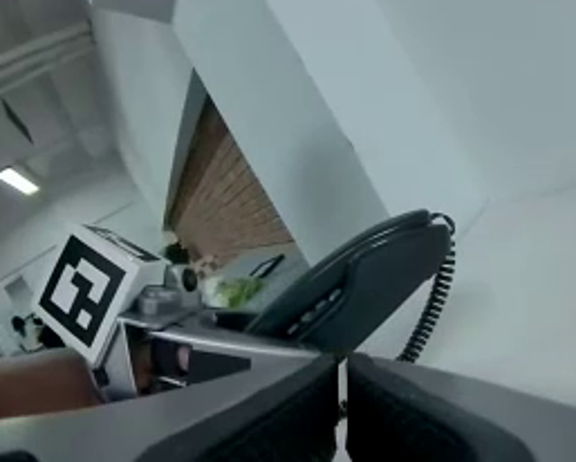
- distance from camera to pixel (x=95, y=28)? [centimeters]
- 208.1 centimeters.
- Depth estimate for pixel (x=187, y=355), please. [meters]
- 0.192 meters.
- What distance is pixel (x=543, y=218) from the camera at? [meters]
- 0.372 meters.
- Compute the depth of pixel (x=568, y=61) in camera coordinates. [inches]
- 11.4 inches.
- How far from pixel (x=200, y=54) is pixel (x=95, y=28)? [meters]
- 2.107 meters.
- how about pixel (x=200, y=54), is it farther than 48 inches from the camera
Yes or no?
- No.
